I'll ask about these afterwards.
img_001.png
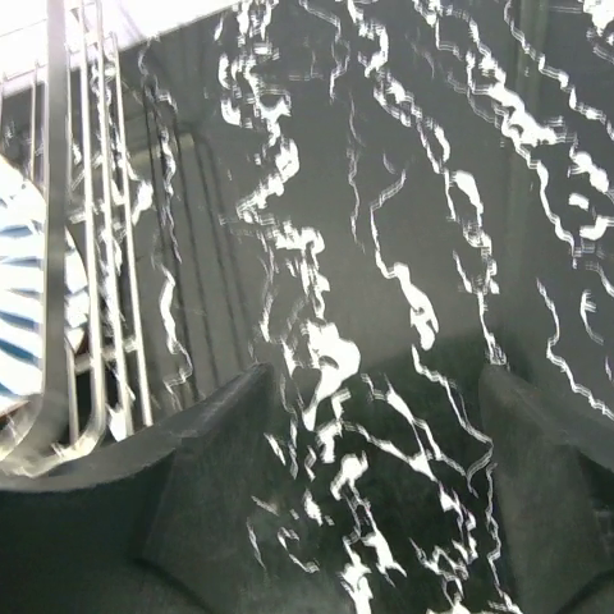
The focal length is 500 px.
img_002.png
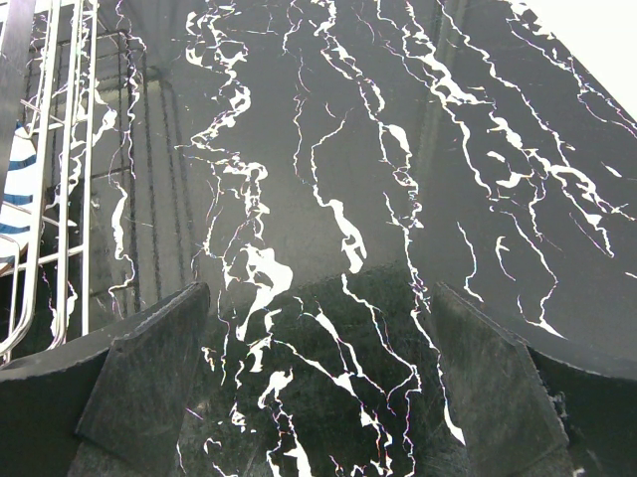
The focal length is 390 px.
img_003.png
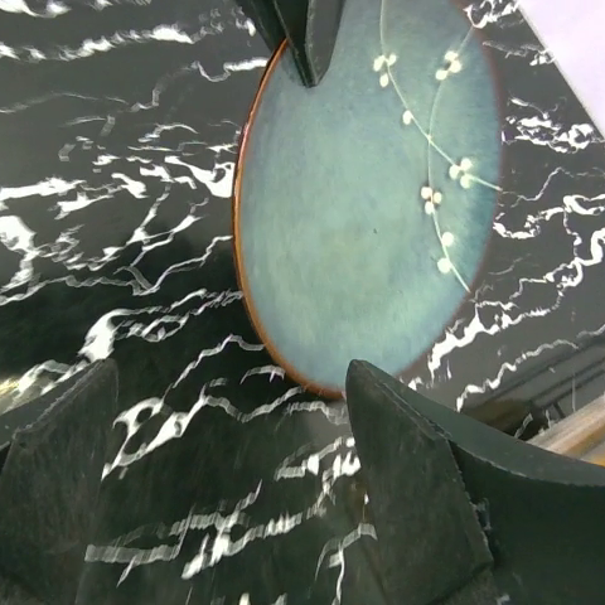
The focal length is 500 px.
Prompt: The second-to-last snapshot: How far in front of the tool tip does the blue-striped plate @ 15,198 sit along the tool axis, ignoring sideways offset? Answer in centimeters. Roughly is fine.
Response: 10 centimetres.

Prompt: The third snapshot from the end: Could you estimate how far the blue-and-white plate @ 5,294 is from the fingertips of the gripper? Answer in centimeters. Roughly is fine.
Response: 24 centimetres.

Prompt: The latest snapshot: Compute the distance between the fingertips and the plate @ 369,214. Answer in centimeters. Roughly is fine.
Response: 13 centimetres.

